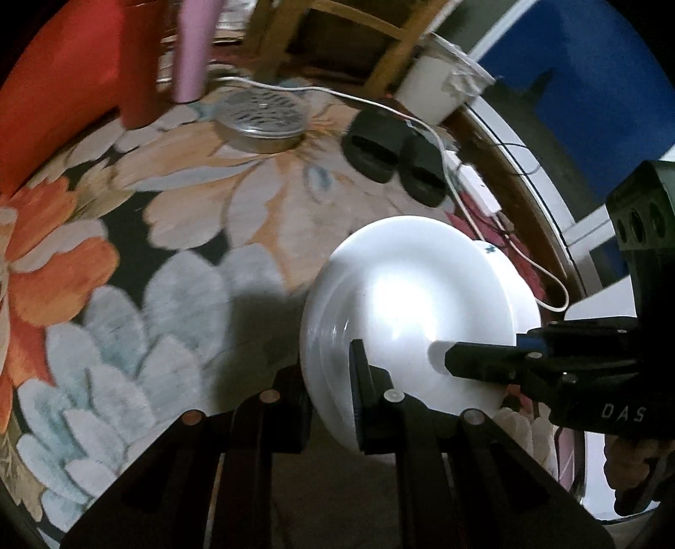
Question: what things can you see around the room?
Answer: white dishes, black slippers, round metal tin, red and pink cylinders, white bin, power strip, wooden chair, floral rug

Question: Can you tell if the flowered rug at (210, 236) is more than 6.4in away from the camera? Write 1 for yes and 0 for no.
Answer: 1

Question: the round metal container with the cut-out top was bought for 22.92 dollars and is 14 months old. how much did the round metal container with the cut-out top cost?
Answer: it cost 22.92 dollars.

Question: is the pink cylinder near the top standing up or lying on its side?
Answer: it's standing upright.

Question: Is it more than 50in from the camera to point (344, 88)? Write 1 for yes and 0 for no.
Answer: 0

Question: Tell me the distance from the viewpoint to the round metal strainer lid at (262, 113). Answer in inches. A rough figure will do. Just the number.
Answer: 11

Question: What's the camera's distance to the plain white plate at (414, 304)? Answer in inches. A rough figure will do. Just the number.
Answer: 6

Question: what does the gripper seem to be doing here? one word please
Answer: grasping

